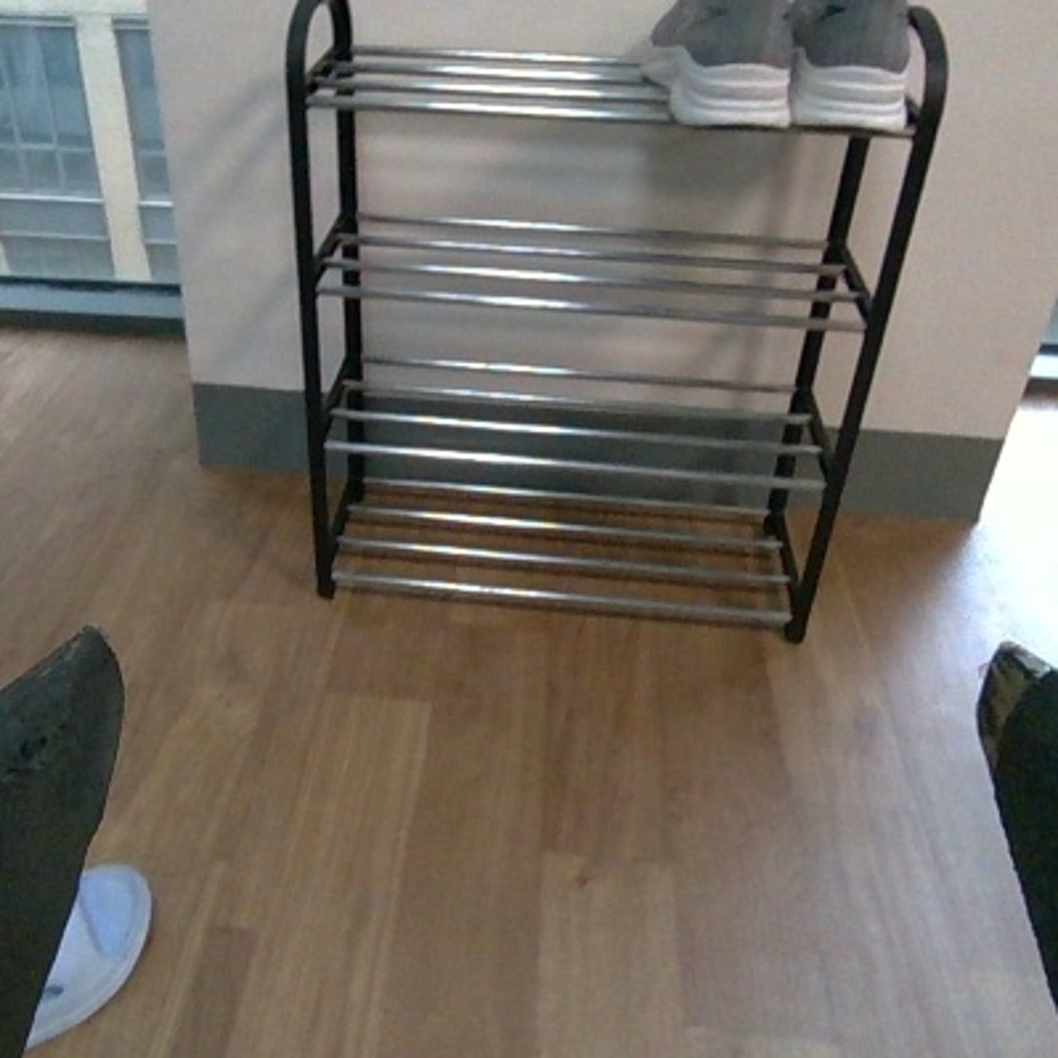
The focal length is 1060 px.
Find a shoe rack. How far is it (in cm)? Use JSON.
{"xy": [481, 478], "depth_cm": 114.1}
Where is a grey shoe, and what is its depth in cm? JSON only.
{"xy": [852, 22], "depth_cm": 69.3}
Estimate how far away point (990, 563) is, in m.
1.070
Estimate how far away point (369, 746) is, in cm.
87.7
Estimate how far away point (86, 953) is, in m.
0.716
